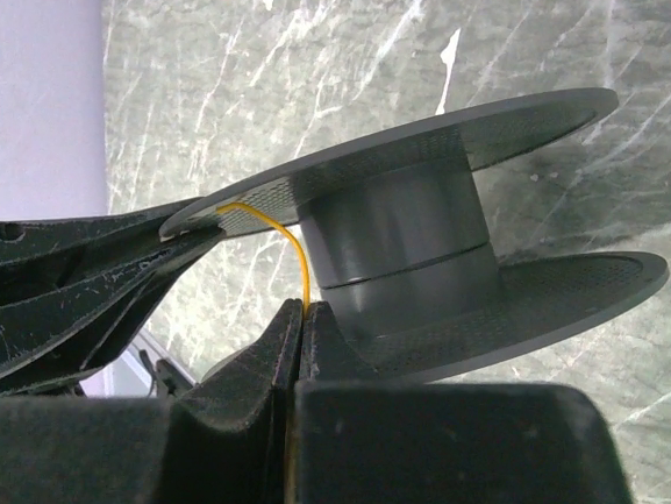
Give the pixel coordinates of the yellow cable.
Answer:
(305,269)

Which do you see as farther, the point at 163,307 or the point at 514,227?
the point at 163,307

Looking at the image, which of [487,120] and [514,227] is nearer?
[487,120]

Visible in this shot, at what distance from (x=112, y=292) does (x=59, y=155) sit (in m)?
0.584

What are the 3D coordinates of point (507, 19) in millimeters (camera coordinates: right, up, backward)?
(95, 128, -277)

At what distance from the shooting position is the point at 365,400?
33 mm

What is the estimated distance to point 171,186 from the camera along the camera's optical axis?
57.4cm

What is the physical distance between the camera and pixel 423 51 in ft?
1.038

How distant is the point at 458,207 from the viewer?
20.0 centimetres

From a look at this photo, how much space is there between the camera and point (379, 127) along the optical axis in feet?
1.153

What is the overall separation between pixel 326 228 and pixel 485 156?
7.6cm

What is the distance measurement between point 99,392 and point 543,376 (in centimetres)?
78.7

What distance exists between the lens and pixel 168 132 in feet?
1.825

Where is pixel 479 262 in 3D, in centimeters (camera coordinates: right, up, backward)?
(5.8, -0.4, -20.3)

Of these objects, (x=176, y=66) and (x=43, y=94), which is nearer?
(x=176, y=66)

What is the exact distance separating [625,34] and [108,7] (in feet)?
1.889

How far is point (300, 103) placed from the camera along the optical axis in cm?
40.1

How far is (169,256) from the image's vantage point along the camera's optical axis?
19.9 cm
